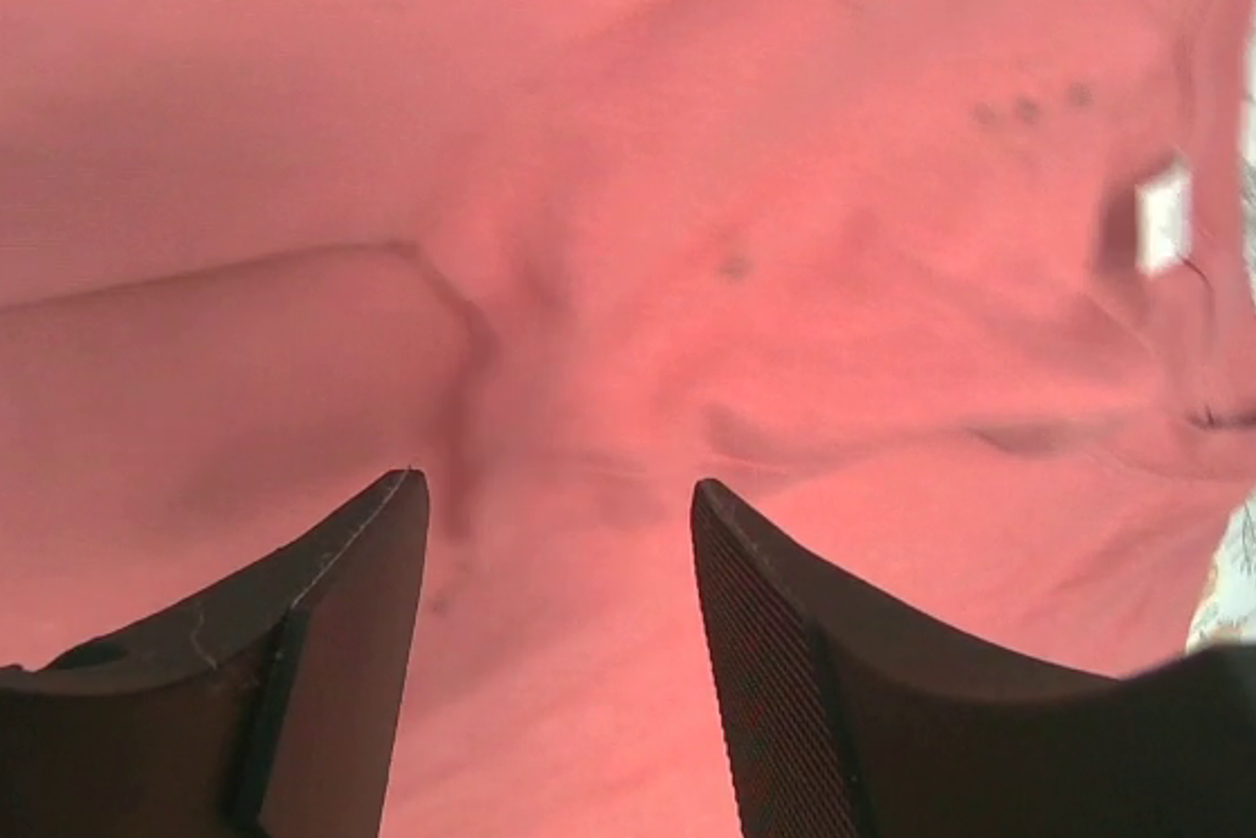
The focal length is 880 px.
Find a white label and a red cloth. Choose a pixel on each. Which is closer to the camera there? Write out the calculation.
White label: pixel (1165, 201), depth ≈ 25.4 cm
Red cloth: pixel (574, 178), depth ≈ 19.5 cm
Compare the depths: 19.5 < 25.4
Answer: red cloth
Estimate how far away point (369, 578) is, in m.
0.111
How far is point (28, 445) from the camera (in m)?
0.174
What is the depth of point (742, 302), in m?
0.218
